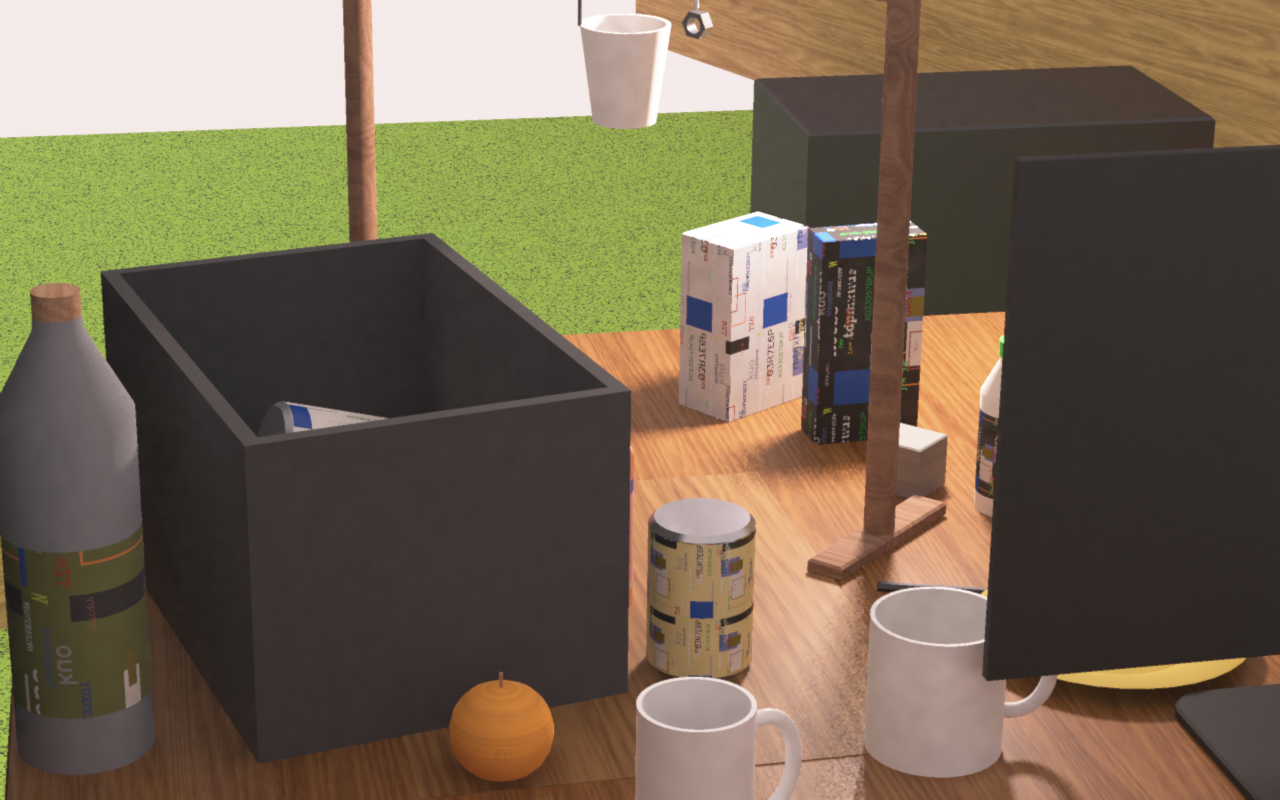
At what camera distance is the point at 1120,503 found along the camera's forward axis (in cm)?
162.5

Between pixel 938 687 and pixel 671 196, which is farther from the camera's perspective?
pixel 671 196

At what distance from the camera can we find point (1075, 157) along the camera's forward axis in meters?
1.538

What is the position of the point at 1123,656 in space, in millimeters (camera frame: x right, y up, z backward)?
(305, -162, -1664)

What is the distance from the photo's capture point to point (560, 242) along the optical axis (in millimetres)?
5535

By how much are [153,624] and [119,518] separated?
26.7 centimetres

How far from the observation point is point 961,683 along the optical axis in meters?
1.669

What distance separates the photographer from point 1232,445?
5.341 feet

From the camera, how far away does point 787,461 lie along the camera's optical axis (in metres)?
2.201

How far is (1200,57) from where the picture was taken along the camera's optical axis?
5532mm

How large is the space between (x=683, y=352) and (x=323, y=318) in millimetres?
400

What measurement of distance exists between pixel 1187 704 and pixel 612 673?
1.271 feet

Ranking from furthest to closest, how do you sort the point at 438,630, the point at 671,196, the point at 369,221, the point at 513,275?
1. the point at 671,196
2. the point at 513,275
3. the point at 369,221
4. the point at 438,630

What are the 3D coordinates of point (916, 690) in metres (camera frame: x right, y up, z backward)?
(0.176, -0.184, -1.673)

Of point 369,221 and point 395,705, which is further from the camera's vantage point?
point 369,221

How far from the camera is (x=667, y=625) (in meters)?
1.802

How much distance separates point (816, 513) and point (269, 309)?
1.513 feet
